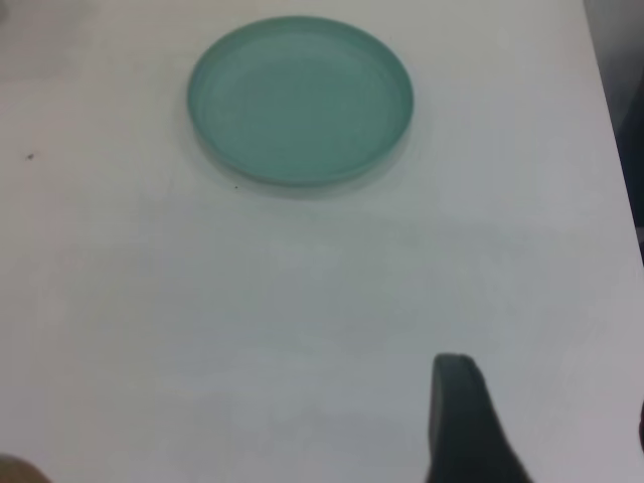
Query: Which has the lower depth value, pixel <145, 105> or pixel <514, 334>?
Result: pixel <514, 334>
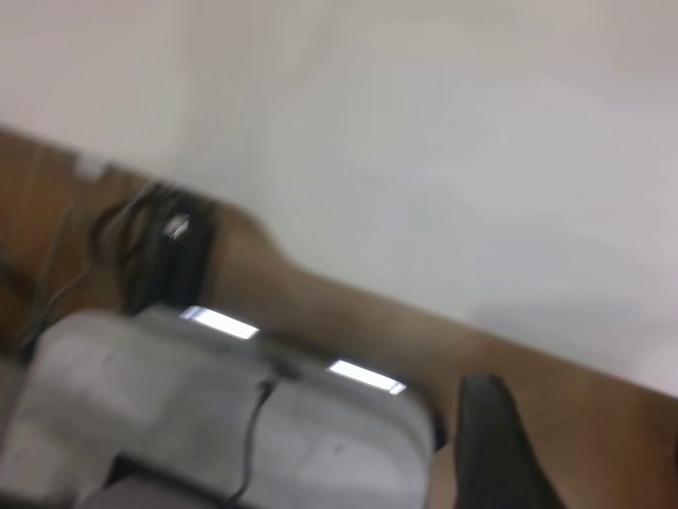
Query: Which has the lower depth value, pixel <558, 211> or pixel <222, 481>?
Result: pixel <558, 211>
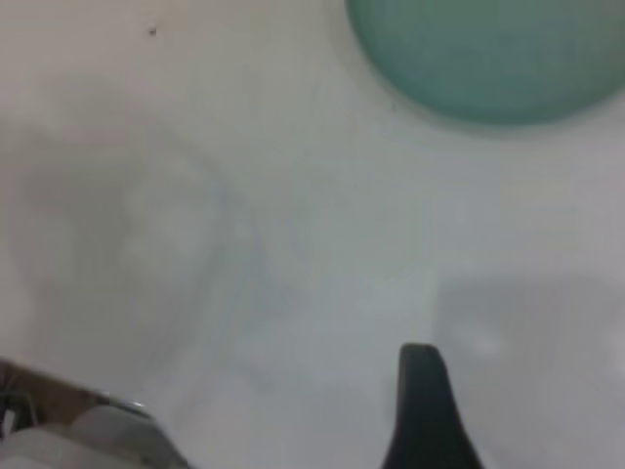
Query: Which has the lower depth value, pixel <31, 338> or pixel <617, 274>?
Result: pixel <617, 274>
